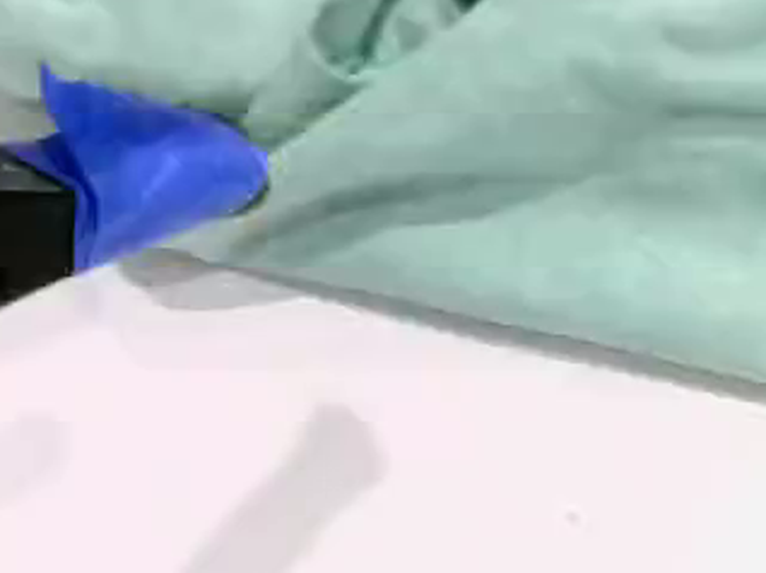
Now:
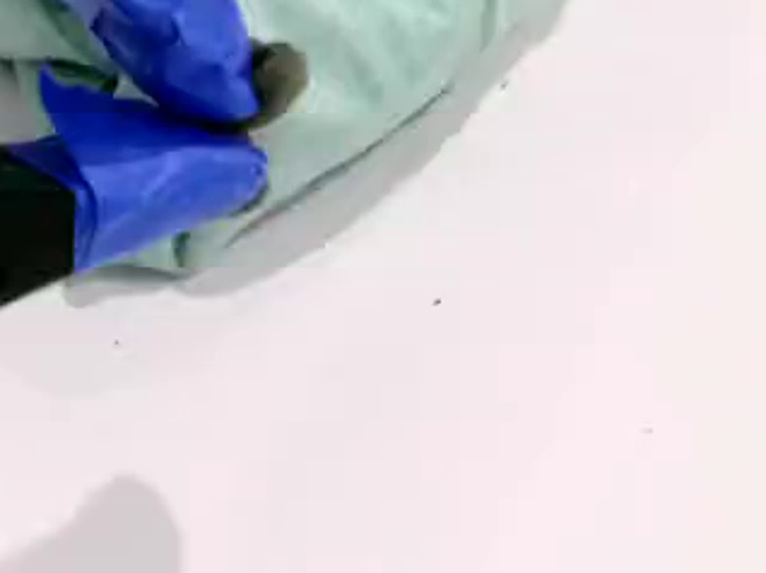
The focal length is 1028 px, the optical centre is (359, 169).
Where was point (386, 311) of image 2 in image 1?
[523, 544]
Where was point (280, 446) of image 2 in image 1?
out of view
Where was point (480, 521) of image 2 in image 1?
out of view
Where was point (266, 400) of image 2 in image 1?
out of view
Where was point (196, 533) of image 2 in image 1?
out of view
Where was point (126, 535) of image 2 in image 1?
out of view
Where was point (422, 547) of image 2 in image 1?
out of view
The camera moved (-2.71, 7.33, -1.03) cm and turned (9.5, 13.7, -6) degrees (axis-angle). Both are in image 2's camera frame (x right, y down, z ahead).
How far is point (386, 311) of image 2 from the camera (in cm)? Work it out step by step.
Same point in image 1: (523, 544)
Lens distortion: too large to triangulate
Depth ~ 17.6 cm
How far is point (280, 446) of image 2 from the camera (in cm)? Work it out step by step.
Same point in image 1: out of view, so can't triangulate
Depth ~ 15.4 cm
